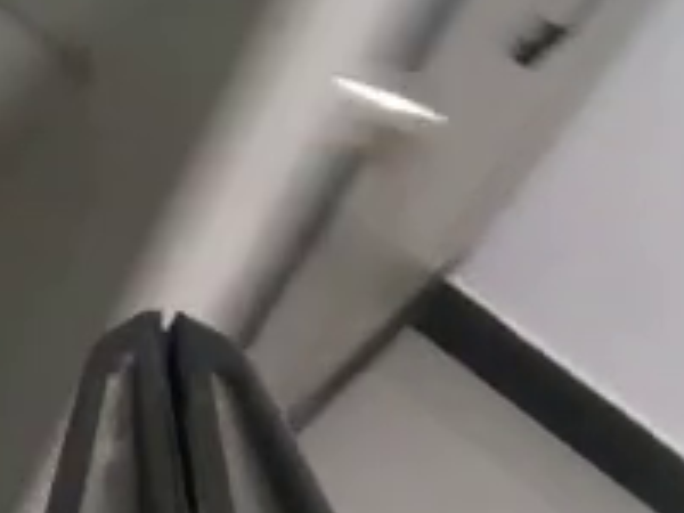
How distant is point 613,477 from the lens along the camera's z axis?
1.162 metres

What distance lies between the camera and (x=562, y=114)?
993mm

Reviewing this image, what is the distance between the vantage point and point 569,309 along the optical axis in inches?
44.14

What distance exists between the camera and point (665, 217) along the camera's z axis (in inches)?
41.75

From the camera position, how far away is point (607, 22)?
0.855 metres

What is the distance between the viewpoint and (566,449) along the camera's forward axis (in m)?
1.181

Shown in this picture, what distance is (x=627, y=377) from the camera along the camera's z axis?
1125 mm
